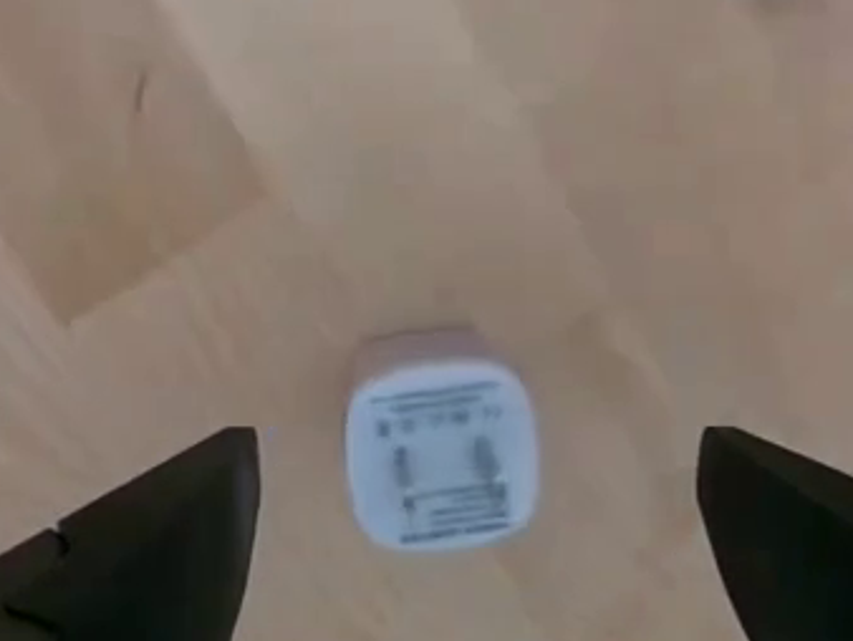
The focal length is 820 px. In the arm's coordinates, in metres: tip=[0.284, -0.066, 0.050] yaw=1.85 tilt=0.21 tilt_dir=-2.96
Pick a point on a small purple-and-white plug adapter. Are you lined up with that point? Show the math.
Small purple-and-white plug adapter: at (445, 465)
Spot straight below the gripper: (467, 427)
Error right in the picture: about -0.003 m
Error up in the picture: about -0.005 m
Picture right, in the arm's axes = (cos(yaw), sin(yaw)) = (cos(1.85), sin(1.85)) = (-0.276, 0.961)
Picture up, in the arm's axes = (-sin(yaw), cos(yaw)) = (-0.961, -0.276)
Move = error right * picture right + error up * picture up = -0.003 * (-0.276, 0.961) + (-0.005) * (-0.961, -0.276) = (0.006, -0.002) m
New position = tip + move = (0.284, -0.066) + (0.006, -0.002) = (0.290, -0.068) m
Length of the move = sqrt(0.006^2 + (-0.002)^2) = 0.006 m
Lined up (within 0.02 m)? 0.006 < 0.02, so yes
